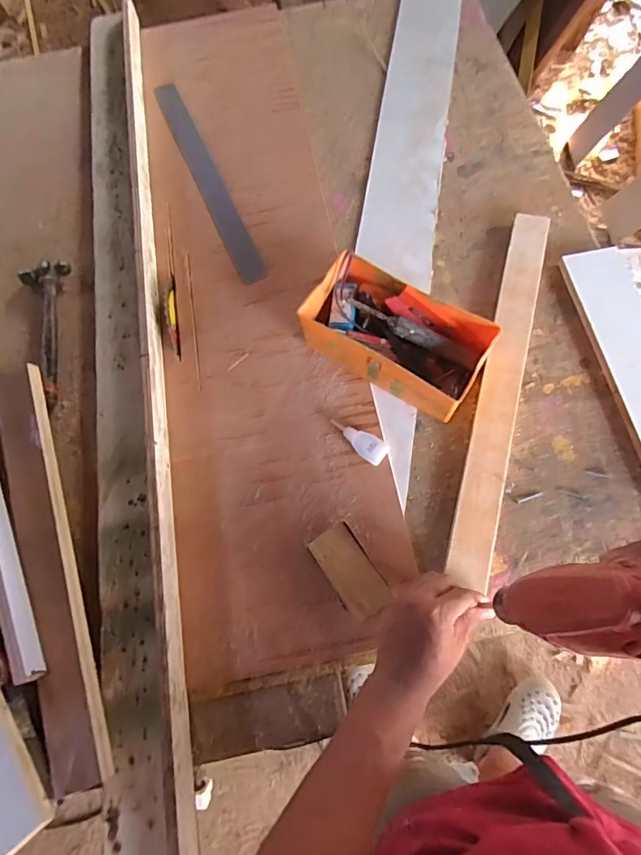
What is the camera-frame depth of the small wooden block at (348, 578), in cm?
58.1
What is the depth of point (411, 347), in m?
0.618
